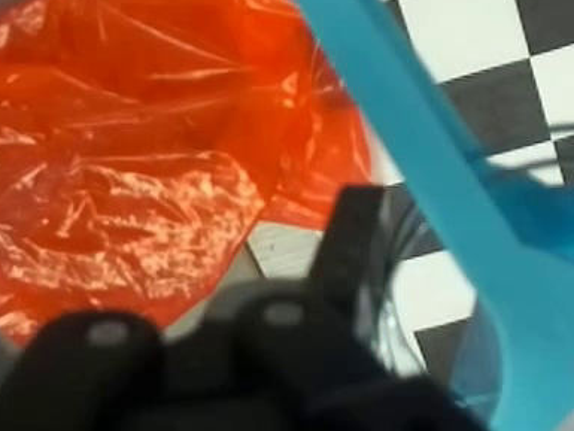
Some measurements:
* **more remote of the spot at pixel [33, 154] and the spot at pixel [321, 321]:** spot at pixel [33, 154]
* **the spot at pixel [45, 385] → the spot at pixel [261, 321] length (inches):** 1
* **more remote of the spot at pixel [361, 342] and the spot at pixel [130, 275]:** spot at pixel [130, 275]
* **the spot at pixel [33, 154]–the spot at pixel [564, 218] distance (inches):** 11
